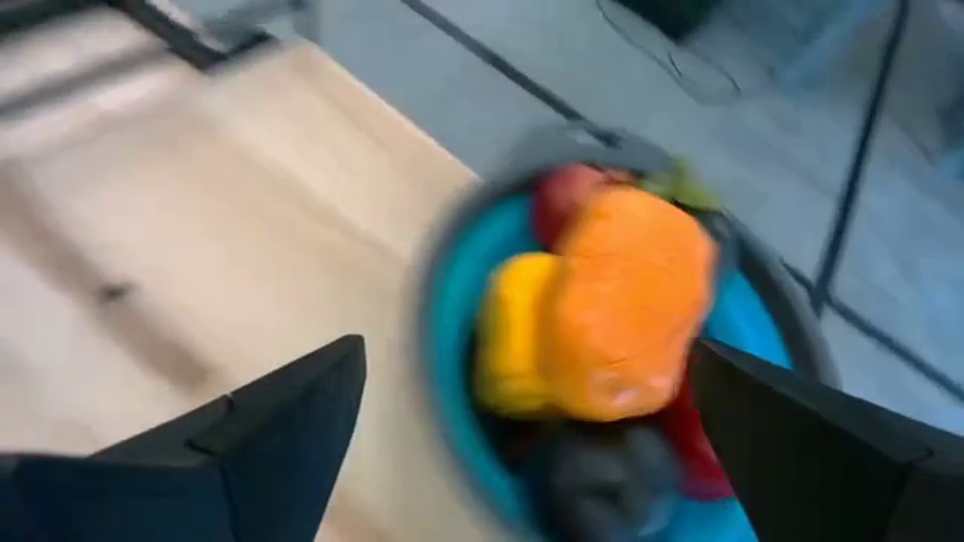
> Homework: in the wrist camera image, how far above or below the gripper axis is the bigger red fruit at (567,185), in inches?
Up 0.6 inches
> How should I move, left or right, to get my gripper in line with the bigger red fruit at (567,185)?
Right
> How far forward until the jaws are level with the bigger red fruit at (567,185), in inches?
~5.3 inches
